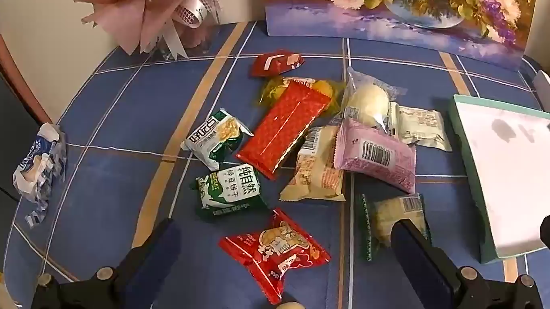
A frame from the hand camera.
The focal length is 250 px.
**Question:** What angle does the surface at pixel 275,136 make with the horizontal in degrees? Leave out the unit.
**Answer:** 18

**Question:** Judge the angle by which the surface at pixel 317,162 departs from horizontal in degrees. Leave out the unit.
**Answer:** 17

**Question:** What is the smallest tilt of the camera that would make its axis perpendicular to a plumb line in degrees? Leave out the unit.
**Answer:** 55

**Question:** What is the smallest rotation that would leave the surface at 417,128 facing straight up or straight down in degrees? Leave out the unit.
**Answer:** 6

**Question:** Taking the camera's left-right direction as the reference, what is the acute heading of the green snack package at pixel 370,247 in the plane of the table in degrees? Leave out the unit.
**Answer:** 89

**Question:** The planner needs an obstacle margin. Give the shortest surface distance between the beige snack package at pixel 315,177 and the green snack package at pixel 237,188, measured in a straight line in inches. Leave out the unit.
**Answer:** 0.7

